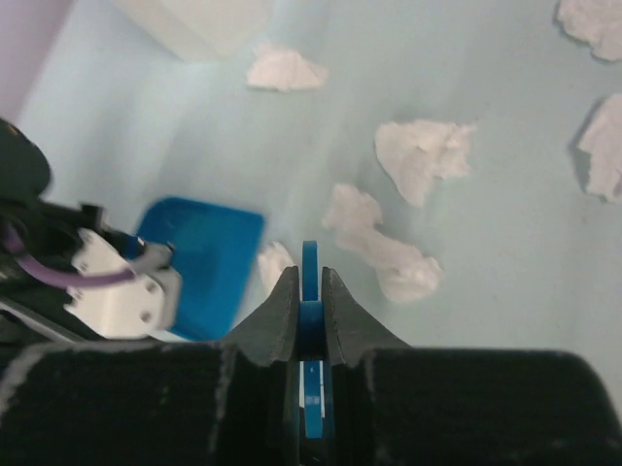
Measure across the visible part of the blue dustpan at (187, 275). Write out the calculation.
True span ≈ 13.4 cm
Edges: (173, 332), (206, 204)
Span in the image = √((206 - 173)² + (332 - 204)²) = 132 px
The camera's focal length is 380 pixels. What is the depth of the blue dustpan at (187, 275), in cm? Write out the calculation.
Depth = focal length · true span / span in the image = 380 · 13.4 / 132 = 38.6 cm
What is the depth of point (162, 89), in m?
0.47
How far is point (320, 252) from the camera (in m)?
0.35
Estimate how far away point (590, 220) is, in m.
0.28
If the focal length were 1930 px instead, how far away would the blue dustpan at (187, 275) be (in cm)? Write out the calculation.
Depth = focal length · true span / span in the image = 1930 · 13.4 / 132 = 195.9 cm
